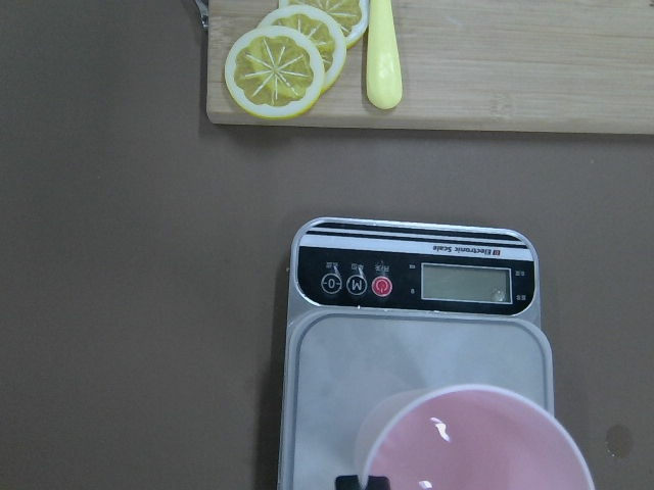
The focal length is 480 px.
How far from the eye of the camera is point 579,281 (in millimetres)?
309

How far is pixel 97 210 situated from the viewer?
0.940ft

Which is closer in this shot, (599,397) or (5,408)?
(5,408)

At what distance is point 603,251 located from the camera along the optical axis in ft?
1.03

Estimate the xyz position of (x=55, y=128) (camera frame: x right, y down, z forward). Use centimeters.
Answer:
(-16.8, -7.4, 29.2)

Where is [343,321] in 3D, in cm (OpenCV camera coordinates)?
(0.9, 4.0, 25.8)

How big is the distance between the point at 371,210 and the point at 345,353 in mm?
96

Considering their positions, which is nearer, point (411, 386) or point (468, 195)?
point (411, 386)

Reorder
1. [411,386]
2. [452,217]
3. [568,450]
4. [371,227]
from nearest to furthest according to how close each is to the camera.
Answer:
1. [568,450]
2. [411,386]
3. [371,227]
4. [452,217]

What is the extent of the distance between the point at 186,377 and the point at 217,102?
0.545 feet

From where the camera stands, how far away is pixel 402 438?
0.746 ft

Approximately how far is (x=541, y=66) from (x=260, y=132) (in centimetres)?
19.1

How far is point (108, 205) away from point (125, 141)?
0.04m

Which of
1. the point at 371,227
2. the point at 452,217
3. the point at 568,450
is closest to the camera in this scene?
the point at 568,450

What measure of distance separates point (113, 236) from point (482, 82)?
0.829 ft

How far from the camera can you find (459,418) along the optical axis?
0.727 feet

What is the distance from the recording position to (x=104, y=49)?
304 mm

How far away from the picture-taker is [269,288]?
0.29m

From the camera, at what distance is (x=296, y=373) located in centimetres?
25.2

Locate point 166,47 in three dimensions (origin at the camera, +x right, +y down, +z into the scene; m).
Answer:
(-0.105, -0.130, 0.308)

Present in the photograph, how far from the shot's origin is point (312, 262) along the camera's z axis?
10.91 inches

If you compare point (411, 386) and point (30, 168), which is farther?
point (30, 168)

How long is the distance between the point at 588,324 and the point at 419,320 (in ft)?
0.41
